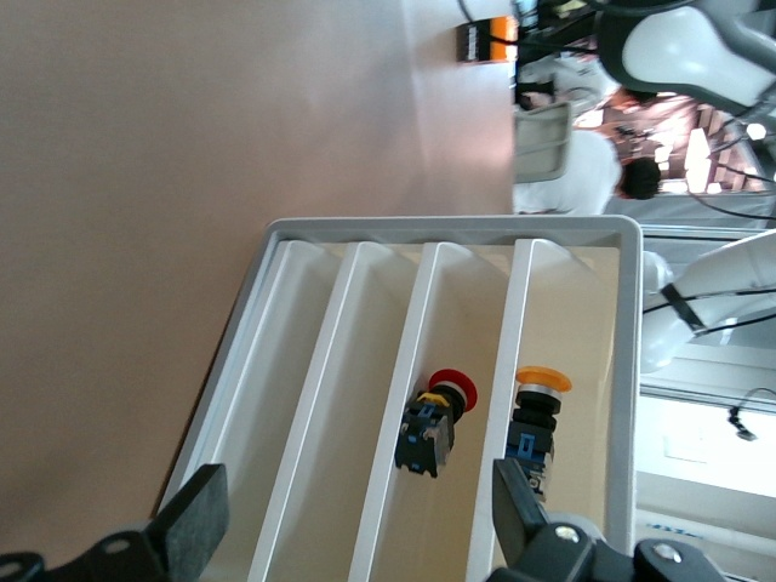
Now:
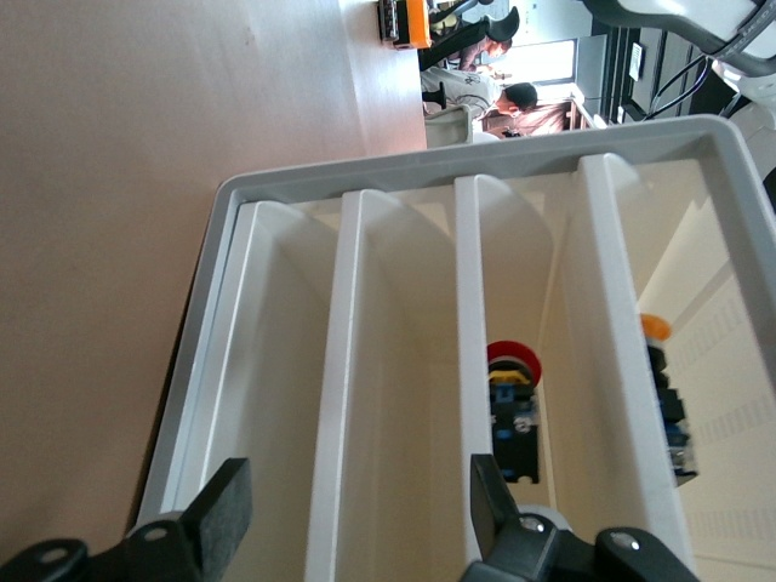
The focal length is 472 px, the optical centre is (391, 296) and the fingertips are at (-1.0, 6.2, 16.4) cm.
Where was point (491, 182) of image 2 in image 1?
[454, 248]
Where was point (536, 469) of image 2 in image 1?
[435, 467]
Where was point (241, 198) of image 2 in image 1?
[281, 236]
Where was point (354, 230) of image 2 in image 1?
[347, 275]
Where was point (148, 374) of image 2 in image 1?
[197, 363]
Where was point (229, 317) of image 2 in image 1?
[256, 327]
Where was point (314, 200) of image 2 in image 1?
[332, 242]
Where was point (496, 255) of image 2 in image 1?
[461, 299]
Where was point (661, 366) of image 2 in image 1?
[554, 411]
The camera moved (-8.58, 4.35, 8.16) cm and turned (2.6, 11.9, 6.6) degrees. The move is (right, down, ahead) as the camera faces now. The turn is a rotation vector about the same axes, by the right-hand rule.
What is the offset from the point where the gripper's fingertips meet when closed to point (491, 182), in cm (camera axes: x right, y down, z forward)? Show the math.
Same point in image 1: (454, 248)
Lens distortion: small
Without the rotation = (454, 248) rotated by (-2.6, -11.9, -6.6) degrees = (351, 269)
Parallax in x = 351 - 491 = -140 px
Pixels from centre = 351 - 391 = -40 px
Depth = (focal length * move right - pixels from centre * move ahead) / parallax = (472 * (-8.58) - (-40) * 8.16) / (-140) = (-4049.76 - (-326.4)) / (-140) = -3723.36 / (-140) = 26.6 cm
Right of the camera = (x - centre x) * depth / focal length = (491 - 391) * 26.6 / 472 = 5.6 cm
Down from the camera = (y - centre y) * depth / focal length = (182 - 296) * 26.6 / 472 = -6.4 cm
Offset = (right, down, depth) - fingertips = (5.6, -6.4, 26.6) - (-1.0, 6.2, 16.4) = (6.6, -12.6, 10.2) cm
Would the fingertips close on that exact spot? no
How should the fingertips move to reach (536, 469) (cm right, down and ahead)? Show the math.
Same point in image 1: (435, 467)
Lens distortion: small
Without the rotation = (435, 467) rotated by (-2.6, -11.9, -6.6) degrees = (358, 491)
Parallax in x = 358 - 536 = -178 px
Pixels from centre = 358 - 391 = -33 px
Depth = (focal length * move right - pixels from centre * move ahead) / parallax = (472 * (-8.58) - (-33) * 8.16) / (-178) = (-4049.76 - (-269.28)) / (-178) = -3780.48 / (-178) = 21.2 cm
Right of the camera ~ 6.6 cm
Down from the camera ~ 7.9 cm
Offset = (right, down, depth) - fingertips = (6.6, 7.9, 21.2) - (-1.0, 6.2, 16.4) = (7.6, 1.7, 4.8) cm
Would the fingertips close on that exact spot? no
